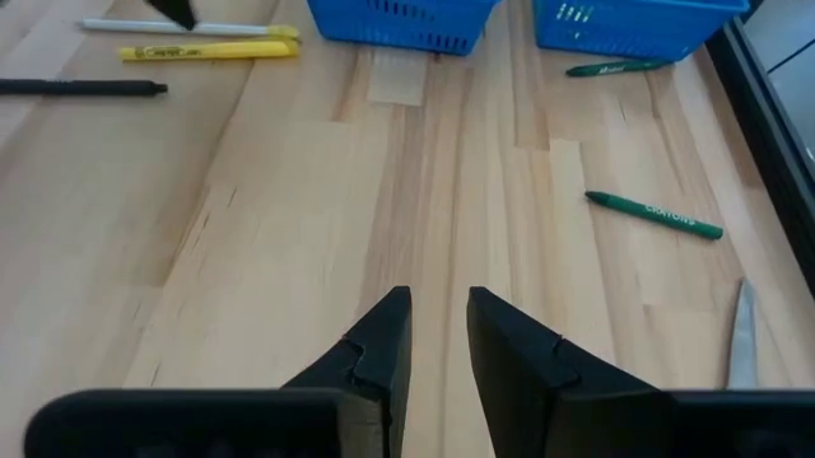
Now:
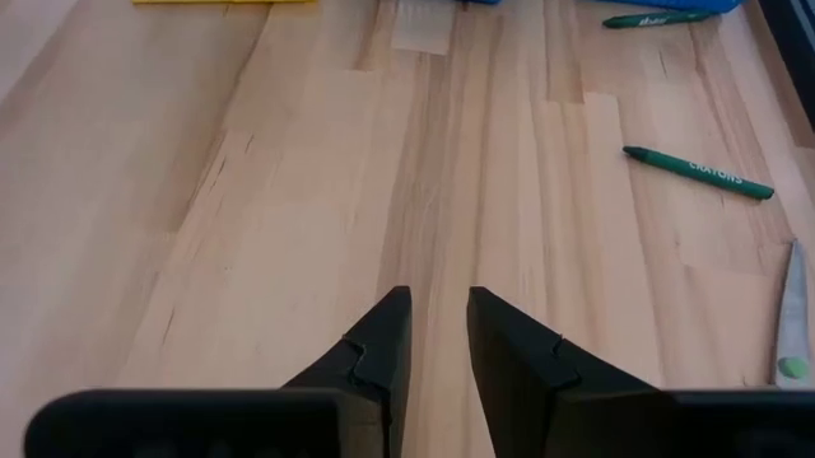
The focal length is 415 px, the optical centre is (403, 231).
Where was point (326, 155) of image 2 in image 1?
[306, 207]
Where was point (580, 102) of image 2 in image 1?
[545, 149]
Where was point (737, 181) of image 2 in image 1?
[690, 222]
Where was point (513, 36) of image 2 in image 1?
[483, 86]
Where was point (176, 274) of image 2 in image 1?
[161, 328]
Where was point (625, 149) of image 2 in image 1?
[588, 194]
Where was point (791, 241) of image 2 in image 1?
[740, 280]
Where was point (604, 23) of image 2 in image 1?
[567, 72]
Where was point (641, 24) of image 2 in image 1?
[601, 73]
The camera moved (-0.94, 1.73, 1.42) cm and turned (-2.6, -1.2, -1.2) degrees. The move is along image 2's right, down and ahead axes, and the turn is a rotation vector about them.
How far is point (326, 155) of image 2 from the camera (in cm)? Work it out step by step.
Match in image 1: (306, 207)
Lens distortion: small
Without the rotation = (306, 207) rotated by (2.6, 1.2, 1.2) degrees = (315, 186)
Shift in y = 186 - 155 = 31 px
Pixels from centre = 186 - 231 = -45 px
Depth = (focal length · move down - pixels from centre · move ahead) / shift = (415 · 1.73 - (-45) · 1.42) / 31 = (717.95 - (-63.9)) / 31 = 781.85 / 31 = 25.2 cm
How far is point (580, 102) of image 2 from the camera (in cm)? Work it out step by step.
Match in image 1: (545, 149)
Lens distortion: small
Without the rotation = (545, 149) rotated by (2.6, 1.2, 1.2) degrees = (558, 132)
Shift in y = 132 - 102 = 30 px
Pixels from centre = 132 - 231 = -99 px
Depth = (focal length · move down - pixels from centre · move ahead) / shift = (415 · 1.73 - (-99) · 1.42) / 30 = (717.95 - (-140.58)) / 30 = 858.53 / 30 = 28.6 cm
